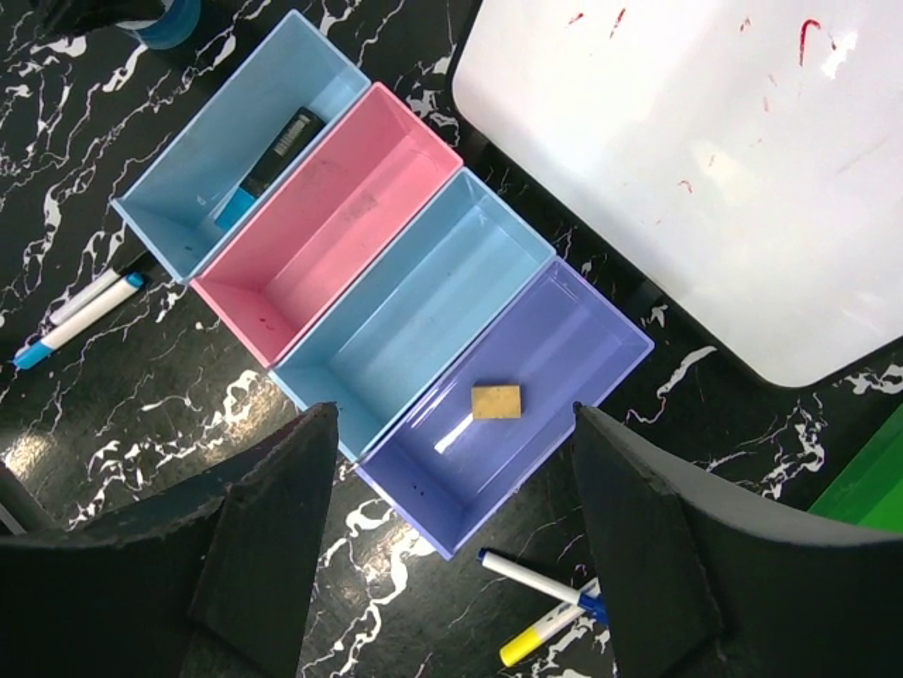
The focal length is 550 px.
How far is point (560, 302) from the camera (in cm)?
37.4
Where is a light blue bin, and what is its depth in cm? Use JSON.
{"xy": [462, 260], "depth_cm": 38.4}
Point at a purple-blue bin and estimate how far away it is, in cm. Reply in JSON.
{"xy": [443, 466], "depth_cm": 38.3}
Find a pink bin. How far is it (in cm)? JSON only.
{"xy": [349, 198], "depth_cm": 39.6}
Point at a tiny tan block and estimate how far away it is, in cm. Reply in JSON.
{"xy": [494, 401], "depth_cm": 36.5}
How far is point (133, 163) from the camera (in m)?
0.427
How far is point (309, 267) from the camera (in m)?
0.400
